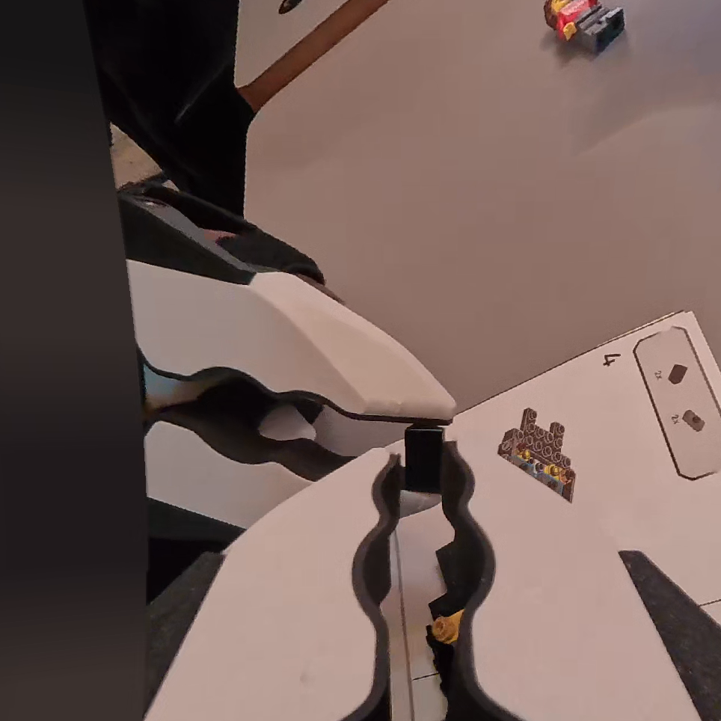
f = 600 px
Prompt: Could you estimate how far the surface at (246, 566) is from the camera? Reply in plain English.
Response: I'd estimate 9.0cm.

Prompt: Camera-wise, the surface at (342, 405) or the surface at (273, 528), which is closer? Reply in plain English.
Response: The nearer one is the surface at (273, 528).

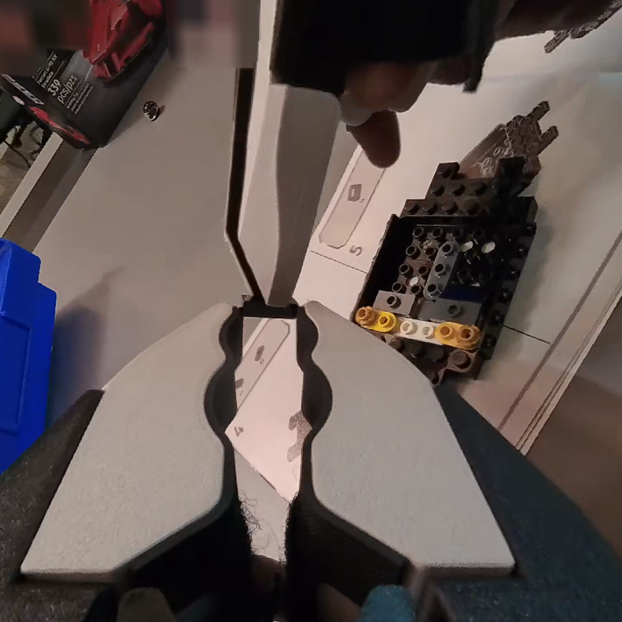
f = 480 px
Prompt: Could you estimate how far the surface at (499, 215) is from the camera? Reply in plain English.
Response: I'd estimate 17.7cm.

Prompt: Camera-wise, the surface at (413, 141) or the surface at (486, 300), which is closer? Reply in plain English.
Response: The nearer one is the surface at (486, 300).

